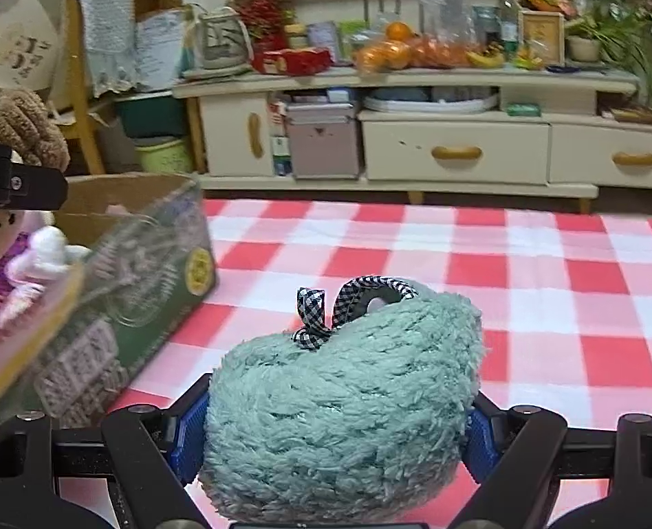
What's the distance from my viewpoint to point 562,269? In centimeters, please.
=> around 39.4cm
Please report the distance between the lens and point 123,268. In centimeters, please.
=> around 30.5cm
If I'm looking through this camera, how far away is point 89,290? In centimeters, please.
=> around 27.7cm
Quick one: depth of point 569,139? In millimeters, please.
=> around 1239mm
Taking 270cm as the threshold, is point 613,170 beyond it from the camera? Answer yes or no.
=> no
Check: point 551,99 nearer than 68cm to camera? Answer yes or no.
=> no
